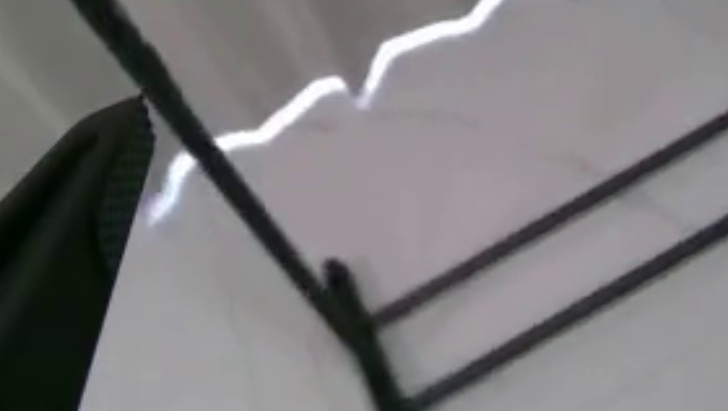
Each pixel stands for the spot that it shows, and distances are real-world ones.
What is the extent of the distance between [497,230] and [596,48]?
0.38 metres

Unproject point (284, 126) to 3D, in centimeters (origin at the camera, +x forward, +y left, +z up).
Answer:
(151.5, 13.9, 14.3)

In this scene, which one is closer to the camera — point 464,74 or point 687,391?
point 687,391

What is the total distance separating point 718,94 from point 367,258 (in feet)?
1.78

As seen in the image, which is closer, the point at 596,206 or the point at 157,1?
the point at 596,206

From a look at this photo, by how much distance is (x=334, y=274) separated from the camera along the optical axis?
1.16m

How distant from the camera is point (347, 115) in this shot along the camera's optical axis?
146.7cm

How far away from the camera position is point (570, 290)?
102.5 cm

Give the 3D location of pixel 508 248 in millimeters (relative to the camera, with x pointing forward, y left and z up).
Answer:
(1093, -189, -55)

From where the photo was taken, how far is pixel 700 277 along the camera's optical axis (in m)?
0.96

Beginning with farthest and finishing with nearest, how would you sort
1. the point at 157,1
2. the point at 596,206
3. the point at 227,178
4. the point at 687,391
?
1. the point at 157,1
2. the point at 596,206
3. the point at 687,391
4. the point at 227,178

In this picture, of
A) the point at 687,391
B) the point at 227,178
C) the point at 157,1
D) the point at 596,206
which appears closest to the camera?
the point at 227,178

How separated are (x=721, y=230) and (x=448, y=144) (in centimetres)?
45.3

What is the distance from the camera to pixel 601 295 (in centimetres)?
99.0

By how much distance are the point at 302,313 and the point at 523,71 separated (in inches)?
20.74

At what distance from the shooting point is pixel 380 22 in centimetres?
147.3

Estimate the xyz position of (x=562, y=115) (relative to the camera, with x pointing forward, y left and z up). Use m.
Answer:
(1.241, -0.299, 0.134)

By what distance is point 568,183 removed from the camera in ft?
3.75

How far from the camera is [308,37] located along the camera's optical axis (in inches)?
56.38

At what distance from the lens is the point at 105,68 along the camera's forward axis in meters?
1.36

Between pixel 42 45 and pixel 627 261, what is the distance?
0.92 meters

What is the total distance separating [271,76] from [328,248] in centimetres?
37.8
